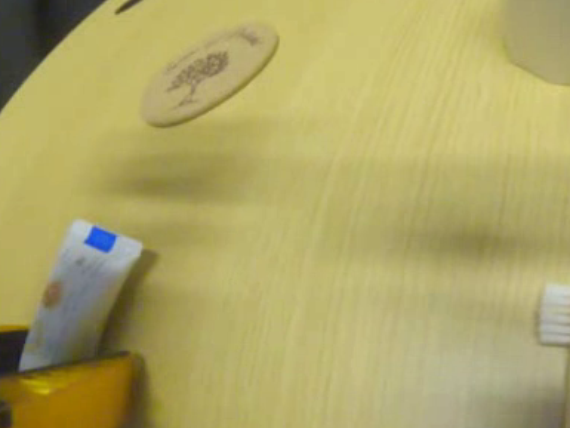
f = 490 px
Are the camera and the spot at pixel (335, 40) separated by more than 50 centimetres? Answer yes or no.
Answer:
no
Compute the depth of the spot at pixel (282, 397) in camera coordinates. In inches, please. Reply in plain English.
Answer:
The z-distance from the camera to the spot at pixel (282, 397) is 6.5 inches.
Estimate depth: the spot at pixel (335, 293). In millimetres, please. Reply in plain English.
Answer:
The distance from the camera to the spot at pixel (335, 293) is 178 millimetres.
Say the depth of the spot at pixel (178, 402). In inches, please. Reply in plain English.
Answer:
The distance from the camera to the spot at pixel (178, 402) is 7.5 inches.
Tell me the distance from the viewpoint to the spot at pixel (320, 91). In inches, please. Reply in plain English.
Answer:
The camera is separated from the spot at pixel (320, 91) by 9.8 inches.
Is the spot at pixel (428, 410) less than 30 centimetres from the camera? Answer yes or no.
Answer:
yes
